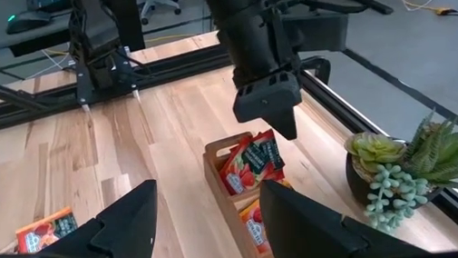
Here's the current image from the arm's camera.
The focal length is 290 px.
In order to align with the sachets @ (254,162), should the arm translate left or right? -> Right.
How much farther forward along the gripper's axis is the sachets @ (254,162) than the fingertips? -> ~23.5 cm.
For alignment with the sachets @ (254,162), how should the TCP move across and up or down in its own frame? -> 7.3 cm to the right, 9.8 cm down.
